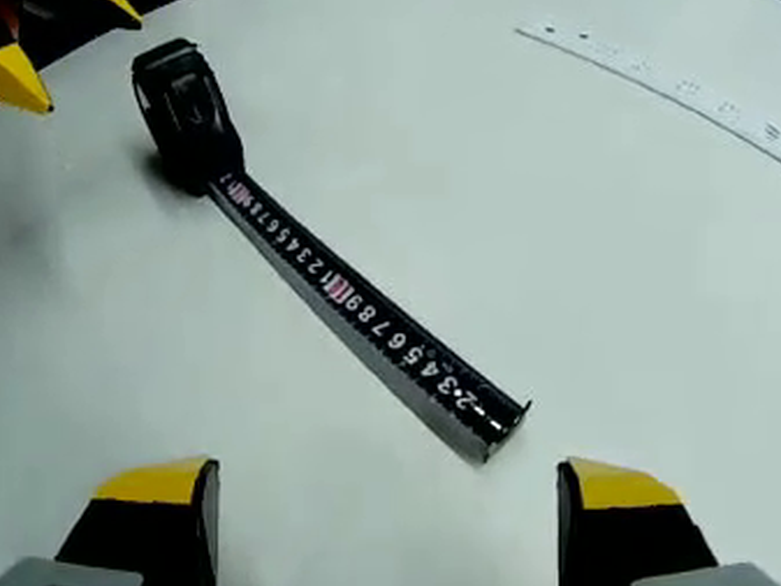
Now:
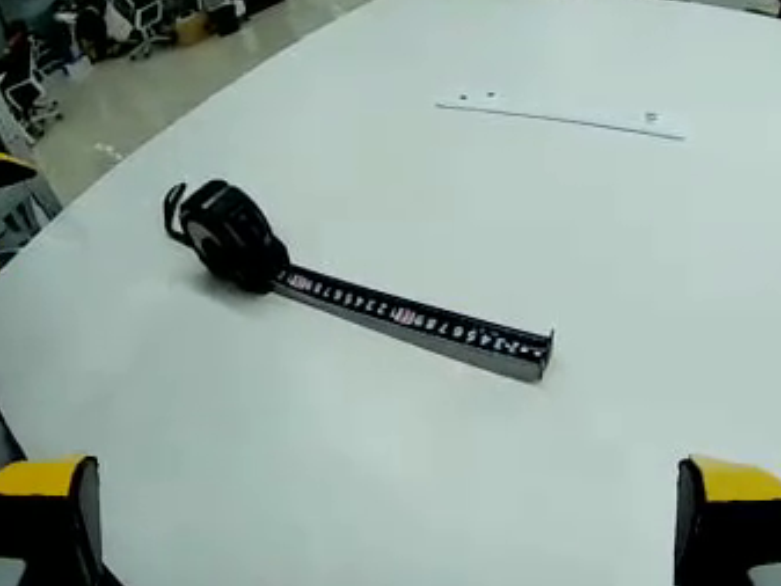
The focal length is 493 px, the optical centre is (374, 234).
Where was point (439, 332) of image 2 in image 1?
[371, 331]
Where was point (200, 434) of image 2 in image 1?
[53, 347]
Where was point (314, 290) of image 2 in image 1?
[250, 210]
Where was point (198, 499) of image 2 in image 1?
[19, 424]
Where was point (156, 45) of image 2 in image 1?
out of view
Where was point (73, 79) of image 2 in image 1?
out of view
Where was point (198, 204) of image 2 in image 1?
[146, 63]
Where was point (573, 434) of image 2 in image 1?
[489, 565]
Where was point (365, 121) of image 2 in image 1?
[422, 24]
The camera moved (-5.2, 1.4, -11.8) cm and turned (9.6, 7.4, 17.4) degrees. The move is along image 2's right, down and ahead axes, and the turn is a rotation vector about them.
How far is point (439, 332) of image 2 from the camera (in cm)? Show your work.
Same point in image 1: (371, 331)
Lens distortion: small
Without the rotation = (371, 331) rotated by (-9.6, -7.4, -17.4) degrees = (350, 426)
Disparity in y = 426 - 332 = 94 px
Pixels from centre = 426 - 234 = 192 px
Depth = (focal length * move down - pixels from centre * move ahead) / disparity = (493 * 1.4 - 192 * (-11.8)) / 94 = (690.2 - (-2265.6)) / 94 = 2955.8 / 94 = 31.4 cm
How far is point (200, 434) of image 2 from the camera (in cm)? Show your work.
Same point in image 1: (53, 347)
Lens distortion: too large to triangulate
Depth by eye ≈ 30.3 cm
